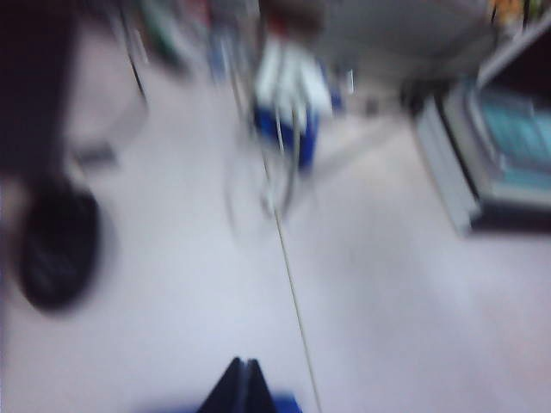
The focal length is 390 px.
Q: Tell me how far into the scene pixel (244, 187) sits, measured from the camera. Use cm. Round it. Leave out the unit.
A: 48
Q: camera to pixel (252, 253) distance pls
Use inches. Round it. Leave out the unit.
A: 17
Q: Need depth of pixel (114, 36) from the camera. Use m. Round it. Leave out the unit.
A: 0.48
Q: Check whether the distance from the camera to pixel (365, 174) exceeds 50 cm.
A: Yes
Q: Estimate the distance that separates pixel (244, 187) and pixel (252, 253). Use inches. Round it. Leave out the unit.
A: 3
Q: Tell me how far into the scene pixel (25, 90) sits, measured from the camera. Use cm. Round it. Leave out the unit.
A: 39
